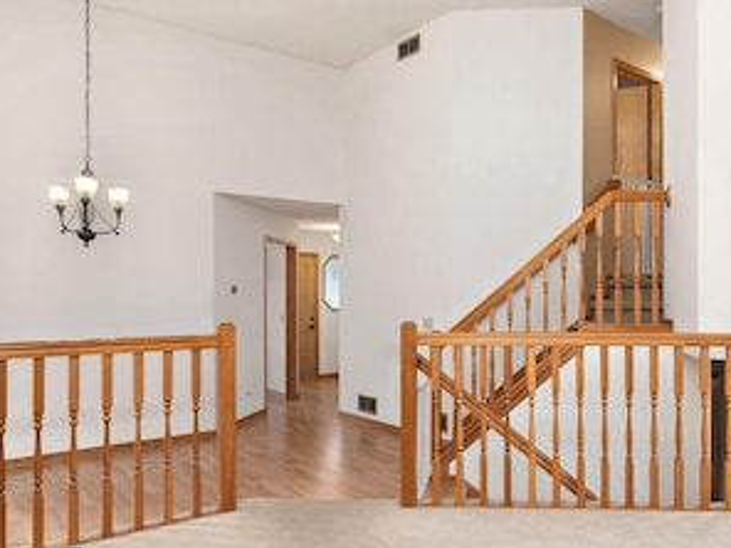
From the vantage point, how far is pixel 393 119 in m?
6.67

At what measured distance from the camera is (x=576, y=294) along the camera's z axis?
5143mm

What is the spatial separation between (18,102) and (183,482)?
3.20 meters

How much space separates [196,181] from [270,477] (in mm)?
2929

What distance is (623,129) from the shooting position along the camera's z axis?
656 cm

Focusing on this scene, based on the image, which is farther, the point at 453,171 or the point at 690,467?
the point at 453,171

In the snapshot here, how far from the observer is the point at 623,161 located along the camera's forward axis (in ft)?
21.3

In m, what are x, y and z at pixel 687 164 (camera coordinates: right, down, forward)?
(1.99, -0.68, 3.96)

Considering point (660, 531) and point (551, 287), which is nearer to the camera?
point (660, 531)

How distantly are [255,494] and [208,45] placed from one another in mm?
4196

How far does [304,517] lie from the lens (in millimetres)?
3433

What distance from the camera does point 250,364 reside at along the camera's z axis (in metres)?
7.36

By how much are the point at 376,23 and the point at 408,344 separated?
3.74 meters

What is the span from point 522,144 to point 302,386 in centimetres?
554

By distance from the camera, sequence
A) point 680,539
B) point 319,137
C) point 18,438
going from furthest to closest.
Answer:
point 319,137
point 18,438
point 680,539

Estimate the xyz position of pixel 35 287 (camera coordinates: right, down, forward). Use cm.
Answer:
(-245, 11, 586)

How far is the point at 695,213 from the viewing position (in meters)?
3.78

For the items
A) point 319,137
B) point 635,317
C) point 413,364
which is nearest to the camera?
point 413,364

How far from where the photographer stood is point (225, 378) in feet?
11.7

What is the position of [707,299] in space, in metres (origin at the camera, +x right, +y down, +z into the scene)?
(1.97, 0.15, 3.66)

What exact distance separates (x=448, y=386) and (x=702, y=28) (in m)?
2.55

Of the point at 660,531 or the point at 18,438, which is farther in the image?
the point at 18,438

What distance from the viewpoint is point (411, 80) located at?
6.43 metres
